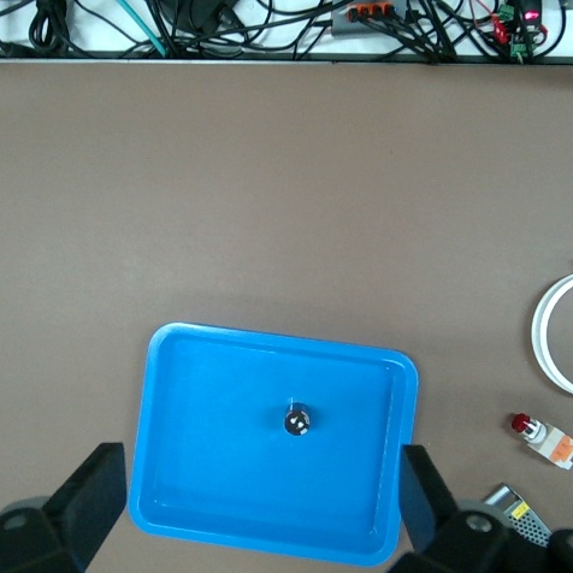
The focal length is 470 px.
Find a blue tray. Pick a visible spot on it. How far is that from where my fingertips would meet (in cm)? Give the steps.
Where the fingertips would meet: pixel (262, 470), depth ≈ 16.4 cm
Blue tray: pixel (192, 482), depth ≈ 59.8 cm
Forward = object depth - fingertip depth = 59.8 - 16.4 = 43.4 cm
Right of the fingertips ≈ -11.8 cm
Down from the fingertips ≈ 18.0 cm
Total distance = √(forward² + right² + down²) = √(43.4² + (-11.8)² + 18.0²) = 48.4 cm
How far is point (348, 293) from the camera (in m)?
0.603
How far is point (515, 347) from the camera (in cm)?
59.6
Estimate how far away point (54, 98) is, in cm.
61.7
